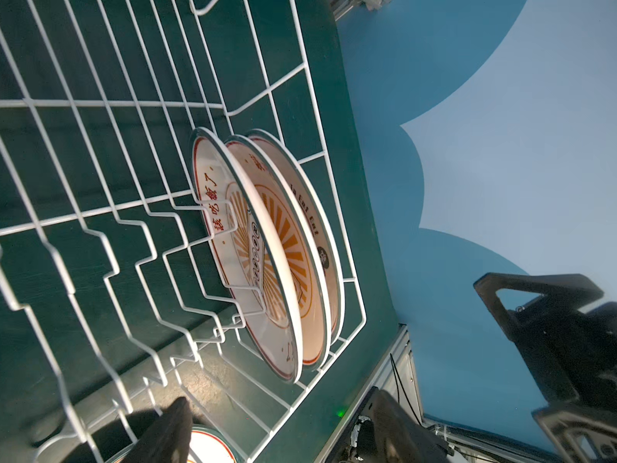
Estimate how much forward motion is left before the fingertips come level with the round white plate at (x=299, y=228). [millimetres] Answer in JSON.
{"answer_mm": 79}
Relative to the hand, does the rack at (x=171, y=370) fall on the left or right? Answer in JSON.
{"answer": "left"}
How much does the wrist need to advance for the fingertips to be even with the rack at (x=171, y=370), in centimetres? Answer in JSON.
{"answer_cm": 12.0}
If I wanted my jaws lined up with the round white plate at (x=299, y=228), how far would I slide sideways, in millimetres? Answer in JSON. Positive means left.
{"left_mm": -11}
